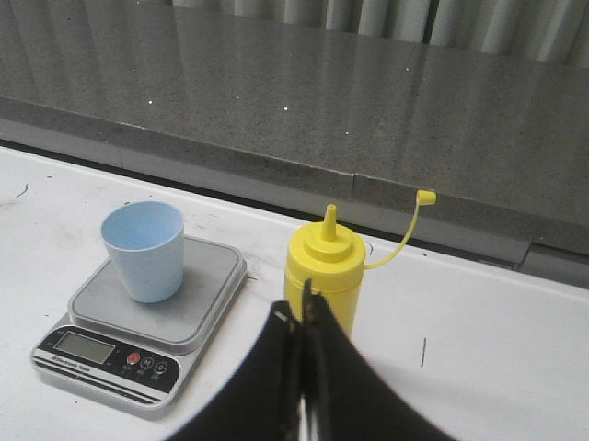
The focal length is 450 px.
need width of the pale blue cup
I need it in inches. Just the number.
2.5
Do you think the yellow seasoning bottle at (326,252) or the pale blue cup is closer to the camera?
yellow seasoning bottle
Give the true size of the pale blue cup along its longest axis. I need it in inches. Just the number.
3.8
